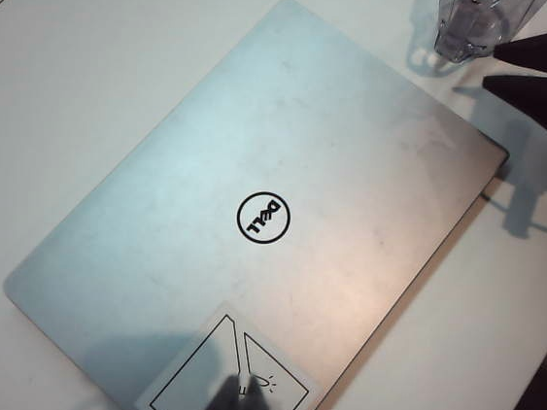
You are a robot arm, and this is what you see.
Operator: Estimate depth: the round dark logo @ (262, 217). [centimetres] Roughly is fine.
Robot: 33 cm
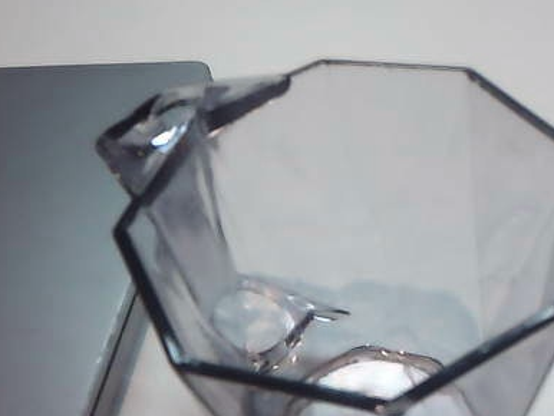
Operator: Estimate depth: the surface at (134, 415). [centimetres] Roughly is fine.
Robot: 20 cm
